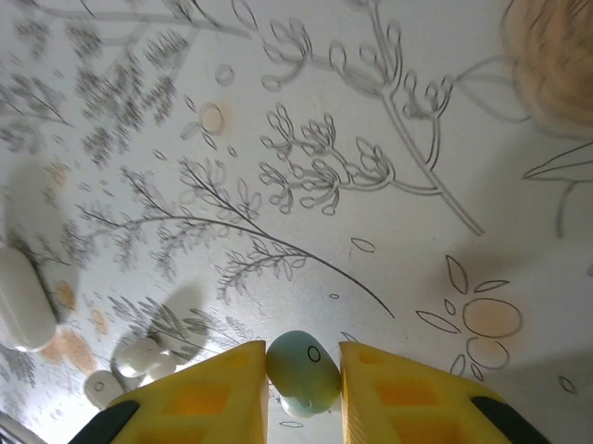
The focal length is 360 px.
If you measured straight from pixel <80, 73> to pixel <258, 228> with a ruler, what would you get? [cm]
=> Straight line: 9.2 centimeters.
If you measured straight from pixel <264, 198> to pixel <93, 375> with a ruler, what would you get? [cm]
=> Straight line: 14.9 centimeters.
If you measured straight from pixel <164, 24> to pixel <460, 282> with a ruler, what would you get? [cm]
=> Straight line: 11.1 centimeters.
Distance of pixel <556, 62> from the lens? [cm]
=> Depth: 6.7 centimeters.
